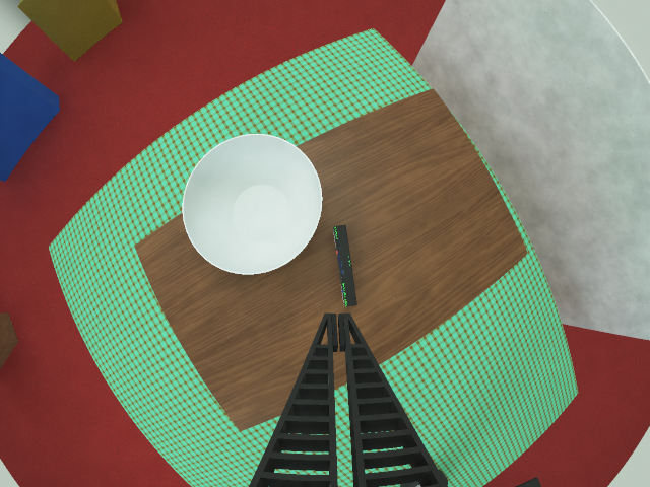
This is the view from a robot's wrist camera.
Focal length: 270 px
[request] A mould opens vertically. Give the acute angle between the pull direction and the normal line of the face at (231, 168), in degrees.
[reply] 56 deg
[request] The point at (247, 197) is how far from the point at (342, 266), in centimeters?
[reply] 15.6 cm
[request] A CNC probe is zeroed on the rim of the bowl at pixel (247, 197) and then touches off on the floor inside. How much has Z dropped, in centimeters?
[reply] 7.3 cm
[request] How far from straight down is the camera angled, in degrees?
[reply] 5 deg
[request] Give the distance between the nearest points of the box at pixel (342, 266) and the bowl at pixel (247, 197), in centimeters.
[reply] 3.0 cm
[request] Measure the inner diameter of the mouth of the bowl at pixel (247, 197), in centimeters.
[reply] 15.5 cm
